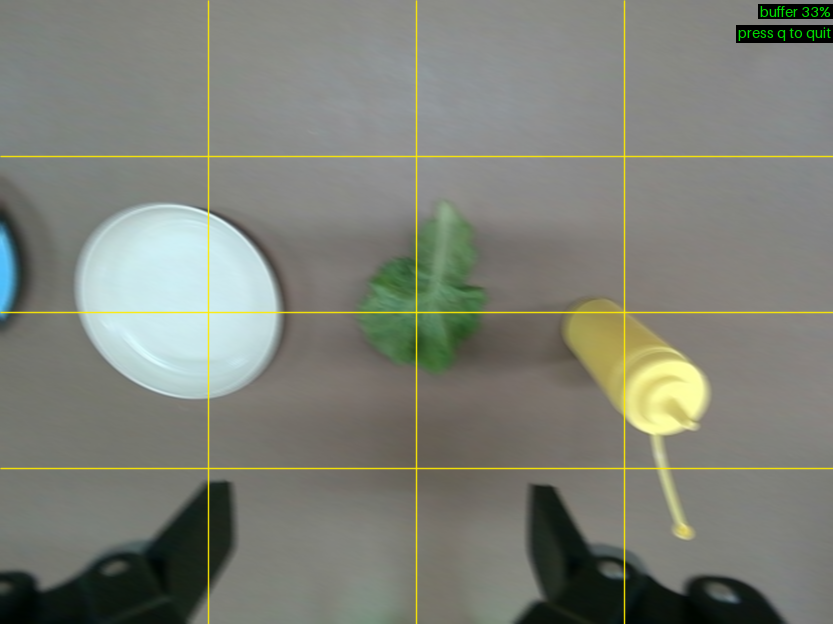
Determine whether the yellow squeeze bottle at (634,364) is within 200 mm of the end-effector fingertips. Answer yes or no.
No.
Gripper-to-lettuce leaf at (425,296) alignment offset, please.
Right: 19 mm and up: 39 mm.
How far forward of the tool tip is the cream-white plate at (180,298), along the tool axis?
About 356 mm.
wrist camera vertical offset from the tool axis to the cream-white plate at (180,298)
Up: 35 mm.
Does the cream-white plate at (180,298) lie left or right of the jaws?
Left.
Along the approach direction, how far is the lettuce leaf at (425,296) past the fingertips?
About 338 mm.
